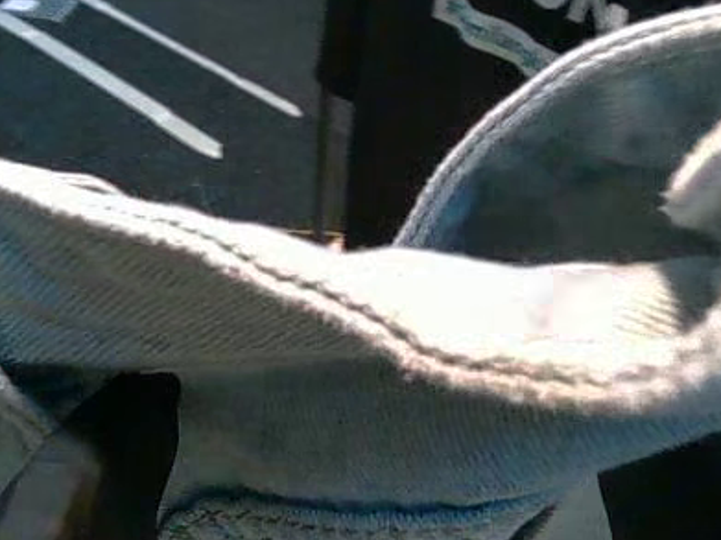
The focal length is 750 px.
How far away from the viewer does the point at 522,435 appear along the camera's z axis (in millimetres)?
65

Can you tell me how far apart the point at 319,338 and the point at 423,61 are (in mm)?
611

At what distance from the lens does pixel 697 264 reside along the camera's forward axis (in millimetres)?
67

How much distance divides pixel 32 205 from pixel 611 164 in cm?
6.2

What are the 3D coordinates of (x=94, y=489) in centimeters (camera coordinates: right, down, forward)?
(-2.6, 2.2, 7.2)

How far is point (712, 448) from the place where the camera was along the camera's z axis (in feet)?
0.259

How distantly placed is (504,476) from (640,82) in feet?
0.138

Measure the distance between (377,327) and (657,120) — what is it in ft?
0.128

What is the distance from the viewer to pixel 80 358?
0.091m

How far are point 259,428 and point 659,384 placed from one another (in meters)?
0.053

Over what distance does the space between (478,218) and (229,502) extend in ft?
0.175

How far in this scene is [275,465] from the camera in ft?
0.317

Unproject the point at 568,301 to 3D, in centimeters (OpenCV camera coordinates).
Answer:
(1.8, 0.3, 6.7)

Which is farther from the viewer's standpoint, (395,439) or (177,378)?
(177,378)

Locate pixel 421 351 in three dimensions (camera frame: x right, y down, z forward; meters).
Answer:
(0.005, 0.007, 0.065)

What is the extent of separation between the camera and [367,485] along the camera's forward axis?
85 millimetres

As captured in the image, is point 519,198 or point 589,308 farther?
point 519,198

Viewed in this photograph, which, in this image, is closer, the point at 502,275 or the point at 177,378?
the point at 502,275

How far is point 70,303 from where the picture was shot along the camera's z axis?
0.275 feet

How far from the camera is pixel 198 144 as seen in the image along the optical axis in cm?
130.9

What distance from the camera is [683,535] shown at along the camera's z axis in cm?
7.8
